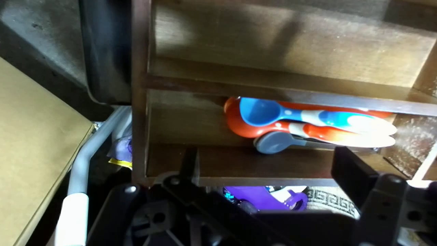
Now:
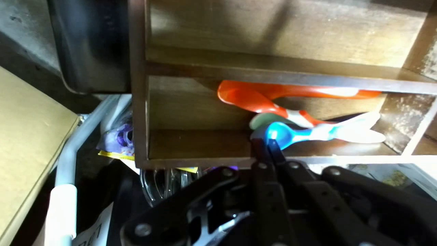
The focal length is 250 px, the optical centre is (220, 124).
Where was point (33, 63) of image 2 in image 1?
[50, 69]
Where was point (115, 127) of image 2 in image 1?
[127, 135]
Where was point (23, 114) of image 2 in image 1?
[41, 120]
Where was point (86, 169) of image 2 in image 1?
[94, 176]
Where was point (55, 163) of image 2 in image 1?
[69, 171]
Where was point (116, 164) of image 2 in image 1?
[124, 172]
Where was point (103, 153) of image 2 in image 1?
[114, 161]
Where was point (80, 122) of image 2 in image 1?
[94, 130]
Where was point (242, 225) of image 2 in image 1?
on the gripper
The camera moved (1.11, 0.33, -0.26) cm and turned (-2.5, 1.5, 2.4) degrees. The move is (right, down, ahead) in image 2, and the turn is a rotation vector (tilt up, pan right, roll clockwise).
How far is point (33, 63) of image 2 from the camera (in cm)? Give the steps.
Same point in image 1: (50, 69)
Lens distortion: small
With the camera's turn undone = (50, 69) rotated by (2.5, -1.5, -2.4) degrees = (36, 64)
Shift in x = 36 - 33 = 3 px, too small to triangulate
Depth ≈ 78.2 cm
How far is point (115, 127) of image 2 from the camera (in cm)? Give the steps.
Same point in image 1: (127, 135)
Lens distortion: small
With the camera's turn undone = (127, 135) rotated by (2.5, -1.5, -2.4) degrees = (120, 128)
Shift in x = 120 - 115 = 5 px, too small to triangulate
Depth ≈ 67.0 cm
